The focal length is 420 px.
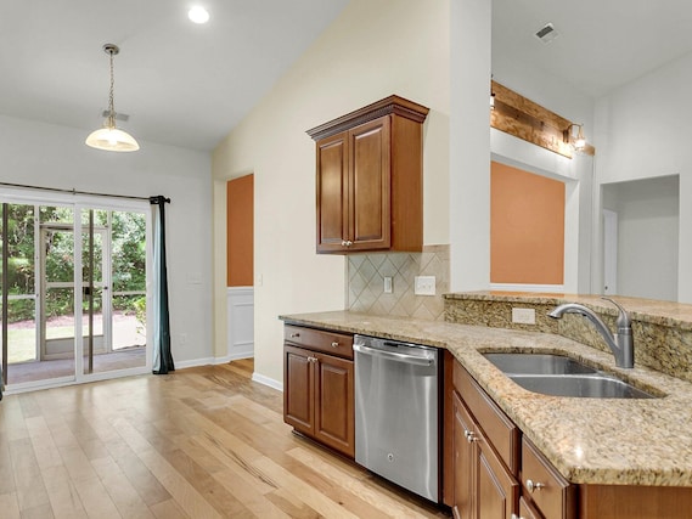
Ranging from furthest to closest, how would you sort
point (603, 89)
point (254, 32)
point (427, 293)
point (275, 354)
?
point (603, 89) → point (275, 354) → point (254, 32) → point (427, 293)

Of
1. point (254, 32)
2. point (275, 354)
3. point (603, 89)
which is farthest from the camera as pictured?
point (603, 89)

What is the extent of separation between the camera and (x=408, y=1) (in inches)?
123

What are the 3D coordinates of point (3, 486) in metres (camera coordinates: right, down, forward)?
(-2.04, 1.35, 2.51)

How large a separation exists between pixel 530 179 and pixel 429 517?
4.79 m

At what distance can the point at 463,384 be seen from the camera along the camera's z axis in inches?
73.4

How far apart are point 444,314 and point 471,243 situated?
0.55 metres

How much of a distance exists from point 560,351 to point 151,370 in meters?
4.83

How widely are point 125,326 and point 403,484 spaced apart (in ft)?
13.5

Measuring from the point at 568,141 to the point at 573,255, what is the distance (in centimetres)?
140

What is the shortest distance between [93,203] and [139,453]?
310cm

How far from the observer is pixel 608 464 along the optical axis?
828mm

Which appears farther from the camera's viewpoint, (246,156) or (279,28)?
(246,156)

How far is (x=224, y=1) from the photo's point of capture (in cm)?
341

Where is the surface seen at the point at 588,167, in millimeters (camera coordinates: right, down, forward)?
(3223, -1230, 5530)

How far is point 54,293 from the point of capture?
460 centimetres

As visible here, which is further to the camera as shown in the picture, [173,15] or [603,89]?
[603,89]

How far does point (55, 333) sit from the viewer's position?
15.2 feet

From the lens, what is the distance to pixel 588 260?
5324 millimetres

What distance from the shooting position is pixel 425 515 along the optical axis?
2.17 metres

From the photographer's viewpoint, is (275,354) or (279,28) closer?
(279,28)

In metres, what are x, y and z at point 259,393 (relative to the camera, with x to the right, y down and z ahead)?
(-0.89, 1.38, 4.33)

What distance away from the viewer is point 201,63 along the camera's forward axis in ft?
13.3
